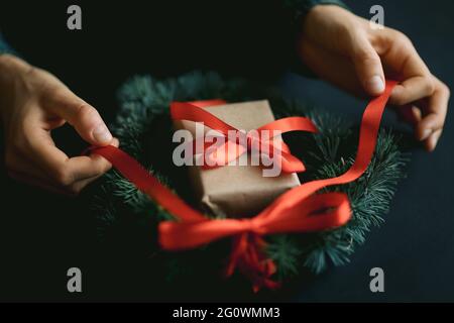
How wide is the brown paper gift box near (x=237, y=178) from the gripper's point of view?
I'd put it at 9.5 cm.
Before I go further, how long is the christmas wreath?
Around 26.0 cm long.
